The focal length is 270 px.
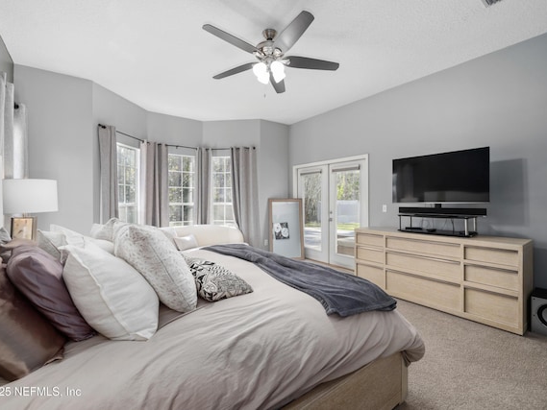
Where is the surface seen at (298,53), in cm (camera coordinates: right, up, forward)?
(28, 166, 291)

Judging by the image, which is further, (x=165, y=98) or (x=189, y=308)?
(x=165, y=98)

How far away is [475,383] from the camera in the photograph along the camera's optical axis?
1733 millimetres

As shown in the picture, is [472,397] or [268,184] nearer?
[472,397]

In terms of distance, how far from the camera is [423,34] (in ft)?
8.19

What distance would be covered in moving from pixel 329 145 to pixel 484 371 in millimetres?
3720

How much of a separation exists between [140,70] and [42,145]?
1487 mm

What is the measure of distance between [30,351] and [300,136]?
5011 millimetres

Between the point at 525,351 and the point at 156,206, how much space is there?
4.94m

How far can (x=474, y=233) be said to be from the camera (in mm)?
2746

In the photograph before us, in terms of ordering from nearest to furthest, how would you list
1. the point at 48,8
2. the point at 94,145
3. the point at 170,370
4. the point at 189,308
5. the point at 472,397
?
the point at 170,370 < the point at 189,308 < the point at 472,397 < the point at 48,8 < the point at 94,145

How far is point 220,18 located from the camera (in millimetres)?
2350

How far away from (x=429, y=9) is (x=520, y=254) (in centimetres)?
224

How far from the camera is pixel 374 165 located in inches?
159

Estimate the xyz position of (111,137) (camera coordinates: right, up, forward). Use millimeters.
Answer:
(-2280, 954, 3880)

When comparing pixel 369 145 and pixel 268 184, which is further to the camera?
pixel 268 184

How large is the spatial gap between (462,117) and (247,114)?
133 inches

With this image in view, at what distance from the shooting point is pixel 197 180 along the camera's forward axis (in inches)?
205

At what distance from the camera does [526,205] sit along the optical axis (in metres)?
2.59

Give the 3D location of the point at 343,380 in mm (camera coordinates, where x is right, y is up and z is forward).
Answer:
(329, -819, 1232)

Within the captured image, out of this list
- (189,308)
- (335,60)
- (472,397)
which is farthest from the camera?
(335,60)

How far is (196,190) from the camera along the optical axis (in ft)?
17.1

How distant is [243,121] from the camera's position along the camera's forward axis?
5.26 meters
